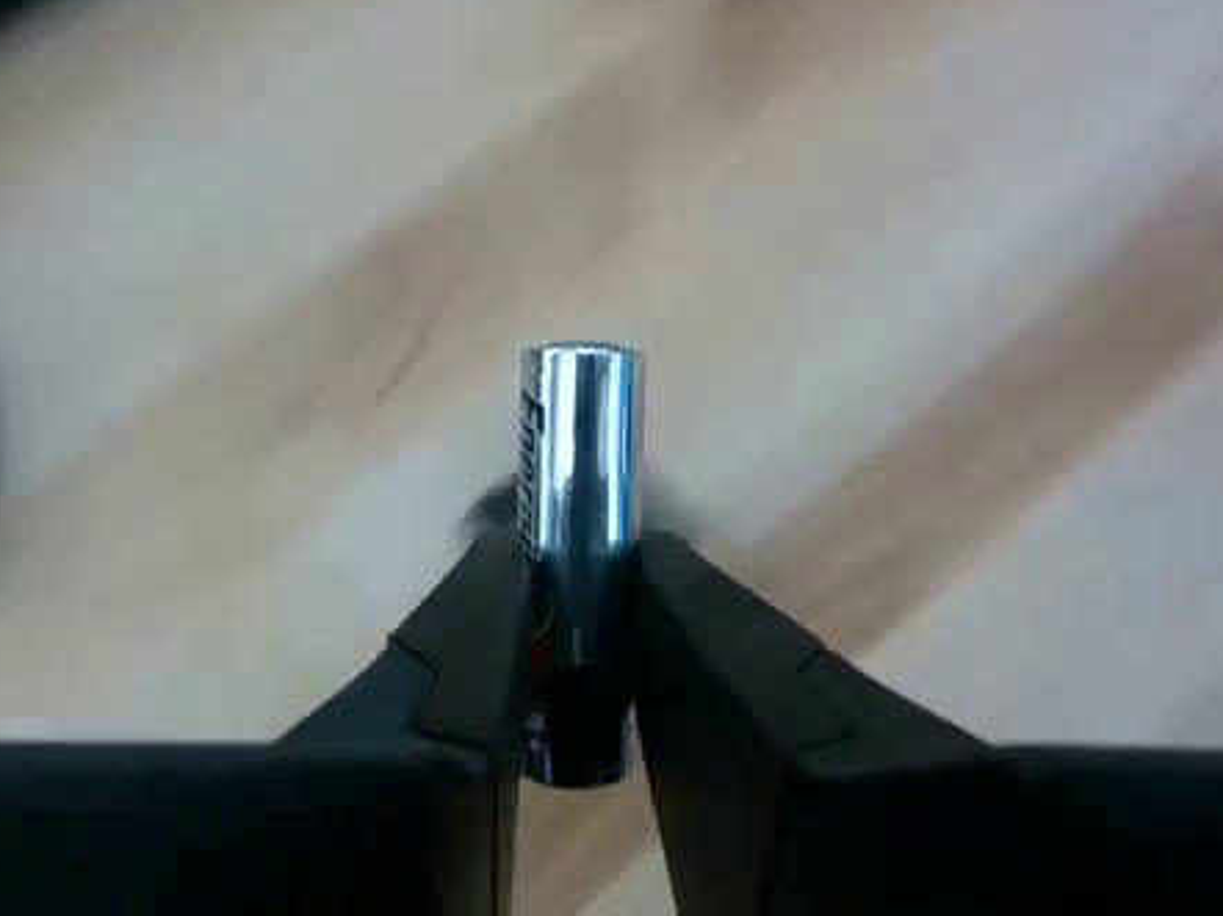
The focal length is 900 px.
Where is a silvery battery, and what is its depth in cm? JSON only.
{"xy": [576, 460], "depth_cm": 9.7}
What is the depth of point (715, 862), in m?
0.073
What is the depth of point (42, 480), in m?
0.180
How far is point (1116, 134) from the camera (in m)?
0.196
